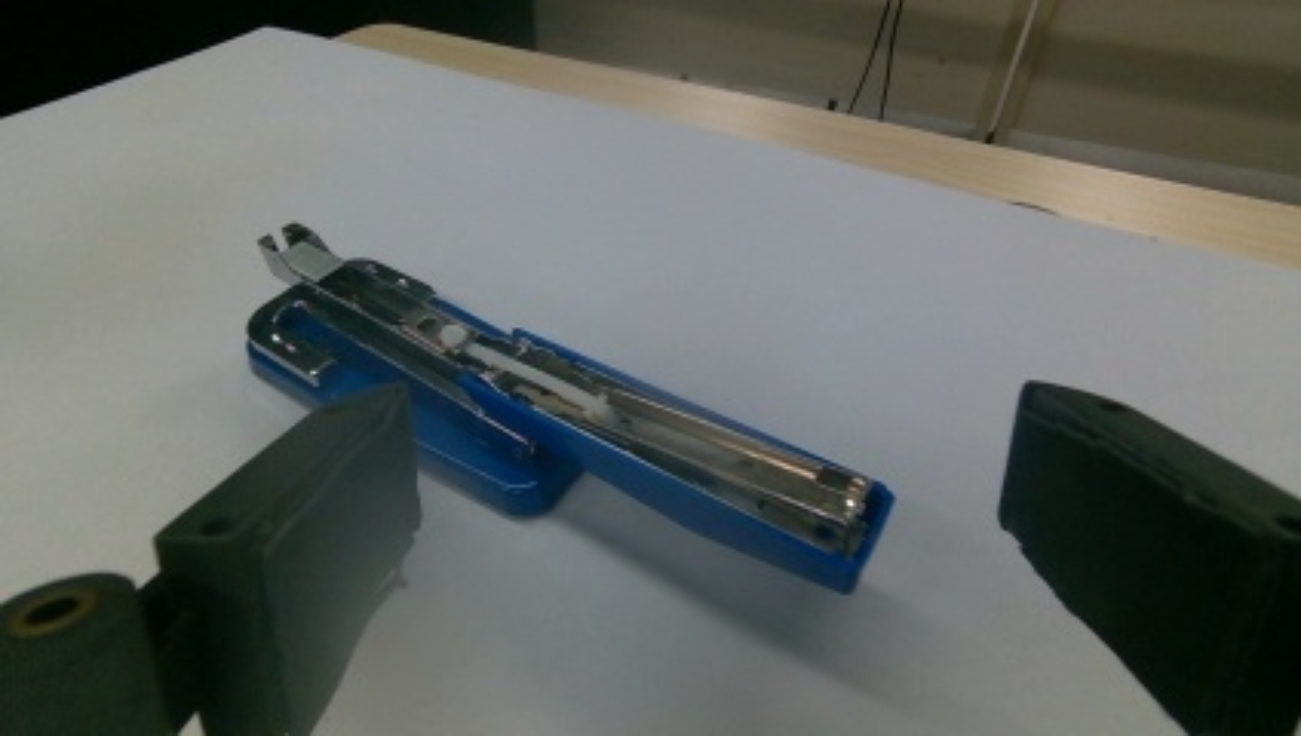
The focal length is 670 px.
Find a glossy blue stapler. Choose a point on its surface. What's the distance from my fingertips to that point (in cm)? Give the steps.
Where the fingertips would meet: at (701, 418), depth: about 11.2 cm
Glossy blue stapler: at (529, 415), depth: about 17.4 cm
Forward = object depth - fingertip depth = 17.4 - 11.2 = 6.2 cm
Right of the fingertips: about -4.0 cm
Down from the fingertips: about 0.4 cm
Straight-line distance = sqrt(forward^2 + right^2 + down^2) = sqrt(6.2^2 + (-4.0)^2 + 0.4^2) = 7.4 cm
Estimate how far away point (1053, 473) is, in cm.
8.4
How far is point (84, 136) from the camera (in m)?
0.376
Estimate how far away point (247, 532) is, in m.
0.060
